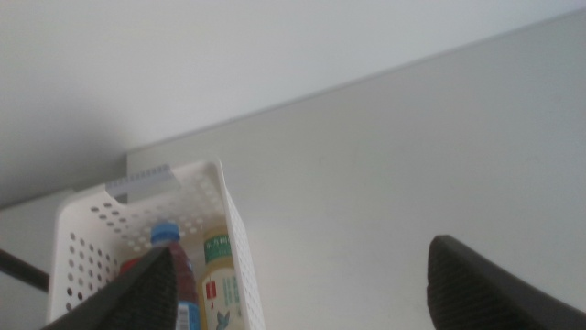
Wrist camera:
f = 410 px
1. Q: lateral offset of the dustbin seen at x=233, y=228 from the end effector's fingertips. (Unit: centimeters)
left by 6.1 centimeters
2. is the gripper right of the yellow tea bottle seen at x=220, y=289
yes
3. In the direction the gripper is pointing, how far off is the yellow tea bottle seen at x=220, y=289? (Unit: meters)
about 0.266 meters
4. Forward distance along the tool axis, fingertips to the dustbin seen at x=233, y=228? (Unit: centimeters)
about 24.9 centimeters
